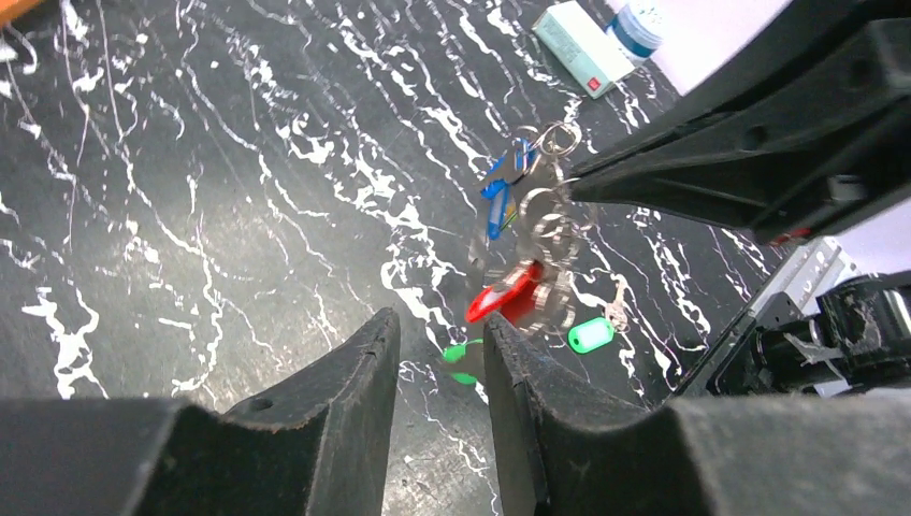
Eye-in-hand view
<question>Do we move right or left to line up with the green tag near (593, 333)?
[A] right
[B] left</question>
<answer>[A] right</answer>
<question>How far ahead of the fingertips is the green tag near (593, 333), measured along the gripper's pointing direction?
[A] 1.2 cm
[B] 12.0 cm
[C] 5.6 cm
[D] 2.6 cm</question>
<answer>[B] 12.0 cm</answer>
